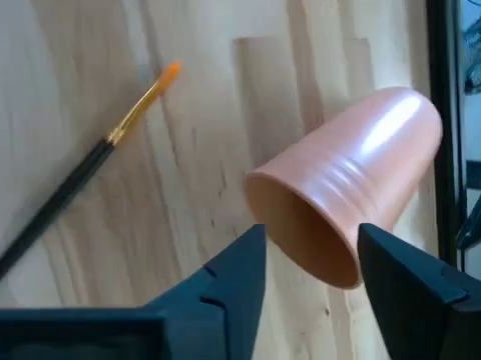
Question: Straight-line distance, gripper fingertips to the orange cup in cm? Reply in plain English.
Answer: The separation between the fingertips and the orange cup measures 4.1 cm.

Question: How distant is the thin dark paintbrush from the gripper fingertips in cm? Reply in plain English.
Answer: Distance from the claw tips to the thin dark paintbrush is estimated at 12.7 cm.

